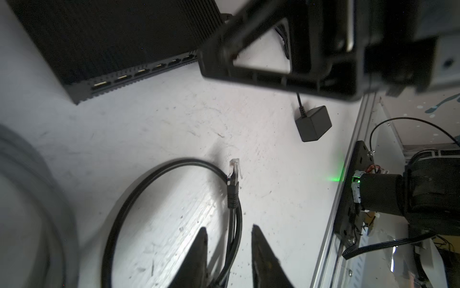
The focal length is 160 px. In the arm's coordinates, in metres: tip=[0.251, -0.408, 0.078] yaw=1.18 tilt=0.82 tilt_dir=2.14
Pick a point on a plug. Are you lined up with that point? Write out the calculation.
Plug: pixel (235, 170)
Where the gripper would land if lowered straight down: (190, 212)
Offset right in the picture: about 0.035 m
Offset up in the picture: about 0.035 m
Picture right, in the arm's axes = (cos(yaw), sin(yaw)) = (cos(1.18), sin(1.18)) = (0.381, 0.925)
Picture up, in the arm's axes = (-sin(yaw), cos(yaw)) = (-0.925, 0.381)
Move = offset right * picture right + offset up * picture up = 0.035 * (0.381, 0.925) + 0.035 * (-0.925, 0.381) = (-0.019, 0.046) m
New position = tip + move = (0.251, -0.408) + (-0.019, 0.046) = (0.232, -0.362) m
Length of the move = sqrt((-0.019)^2 + 0.046^2) = 0.050 m
Lined up (within 0.02 m)? 0.050 >= 0.02, so no
